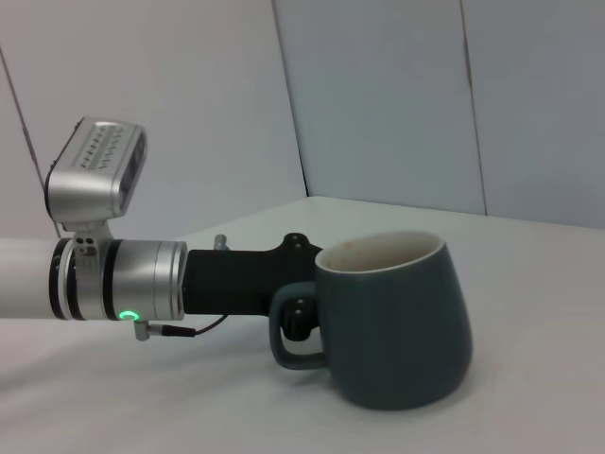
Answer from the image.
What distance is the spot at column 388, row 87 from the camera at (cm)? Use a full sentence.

Seen from the camera, the spot at column 388, row 87 lies at a depth of 75.4 cm.

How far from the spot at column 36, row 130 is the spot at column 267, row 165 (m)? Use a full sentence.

Taking depth into account, the spot at column 267, row 165 and the spot at column 36, row 130 are 0.350 m apart.

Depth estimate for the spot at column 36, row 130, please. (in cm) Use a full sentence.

The spot at column 36, row 130 appears at a camera distance of 76.4 cm.

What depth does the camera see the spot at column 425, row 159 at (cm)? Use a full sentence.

From the lens, the spot at column 425, row 159 is about 73.6 cm away.

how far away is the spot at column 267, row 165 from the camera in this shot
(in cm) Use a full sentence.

The depth of the spot at column 267, row 165 is 95.7 cm.

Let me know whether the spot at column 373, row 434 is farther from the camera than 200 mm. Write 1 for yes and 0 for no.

1

